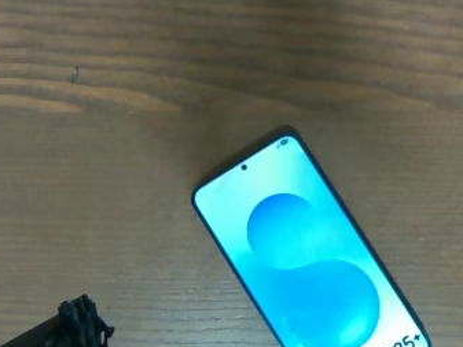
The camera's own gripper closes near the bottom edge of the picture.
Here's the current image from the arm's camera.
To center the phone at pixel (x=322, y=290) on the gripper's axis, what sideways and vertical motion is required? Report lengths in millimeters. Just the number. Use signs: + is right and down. (17, 100)
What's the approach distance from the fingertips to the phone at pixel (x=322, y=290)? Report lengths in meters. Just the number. 0.134
